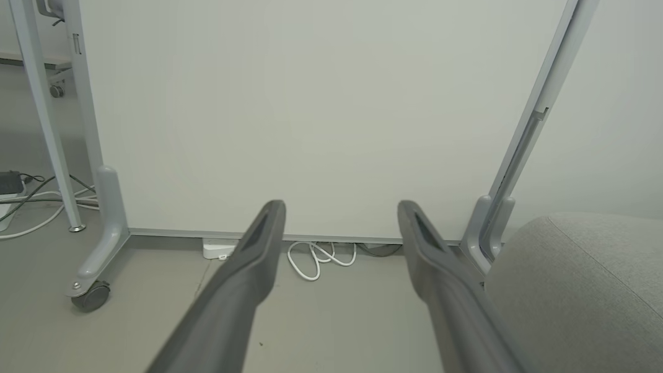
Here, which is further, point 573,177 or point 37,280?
point 573,177

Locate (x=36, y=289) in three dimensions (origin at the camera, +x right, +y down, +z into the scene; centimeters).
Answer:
(-65.4, 22.8, 67.5)

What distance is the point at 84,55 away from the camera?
23.11 inches

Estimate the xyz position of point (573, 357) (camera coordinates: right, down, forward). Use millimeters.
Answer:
(369, 263, 418)

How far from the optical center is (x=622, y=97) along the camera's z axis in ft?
2.322

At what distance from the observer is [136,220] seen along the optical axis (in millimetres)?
769

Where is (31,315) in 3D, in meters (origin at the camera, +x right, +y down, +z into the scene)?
(-0.614, 0.264, 0.619)

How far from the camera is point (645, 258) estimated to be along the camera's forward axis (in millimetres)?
415

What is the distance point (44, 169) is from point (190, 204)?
30.10 inches

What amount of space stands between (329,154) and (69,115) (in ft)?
5.665

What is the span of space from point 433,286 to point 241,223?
2.533 feet

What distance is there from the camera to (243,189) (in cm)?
75.4

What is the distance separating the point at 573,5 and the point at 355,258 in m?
0.822

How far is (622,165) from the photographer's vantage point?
2.660 ft

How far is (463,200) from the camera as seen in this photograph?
82.9cm

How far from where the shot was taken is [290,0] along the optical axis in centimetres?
57.3

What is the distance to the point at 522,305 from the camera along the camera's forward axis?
0.540 meters

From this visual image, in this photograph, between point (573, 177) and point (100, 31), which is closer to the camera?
point (100, 31)

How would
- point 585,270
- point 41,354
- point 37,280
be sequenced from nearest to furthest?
point 585,270
point 41,354
point 37,280

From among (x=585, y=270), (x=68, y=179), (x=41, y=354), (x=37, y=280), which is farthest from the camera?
(x=68, y=179)

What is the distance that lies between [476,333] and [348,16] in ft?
2.128

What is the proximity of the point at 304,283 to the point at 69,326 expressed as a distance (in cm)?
48.9

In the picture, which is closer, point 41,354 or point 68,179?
point 41,354
